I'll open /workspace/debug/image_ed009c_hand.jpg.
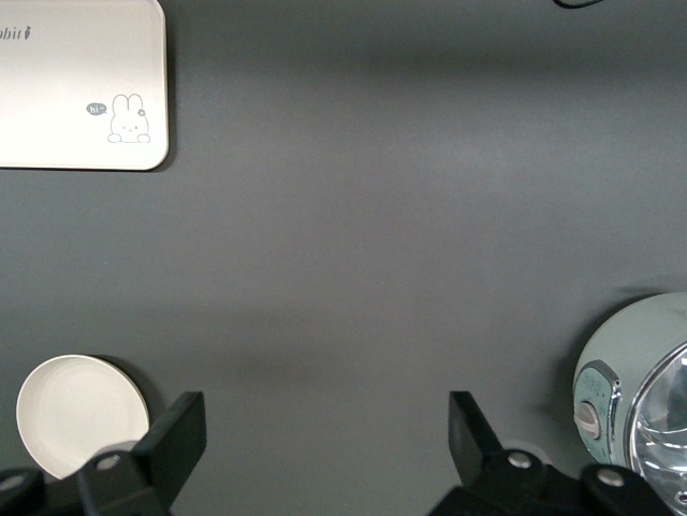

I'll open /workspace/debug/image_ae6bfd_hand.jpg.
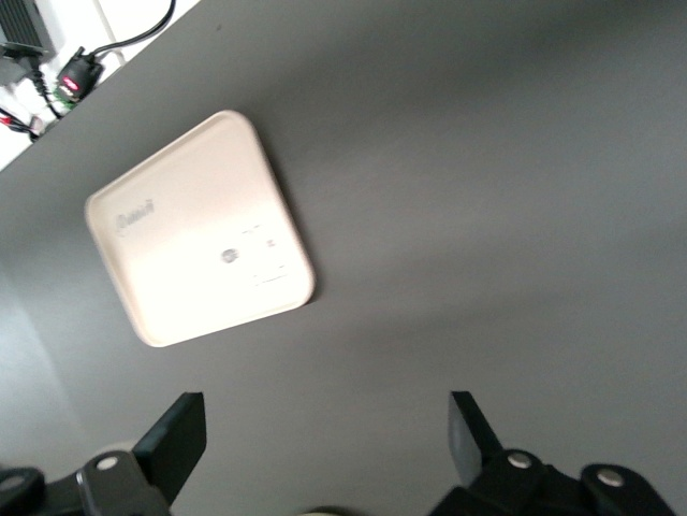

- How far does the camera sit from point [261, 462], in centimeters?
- 56.3 centimetres
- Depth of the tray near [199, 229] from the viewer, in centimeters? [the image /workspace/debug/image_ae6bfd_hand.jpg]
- 49.6 centimetres
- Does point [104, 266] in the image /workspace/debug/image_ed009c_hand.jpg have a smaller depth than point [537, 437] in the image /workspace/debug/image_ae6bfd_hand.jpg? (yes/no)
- No
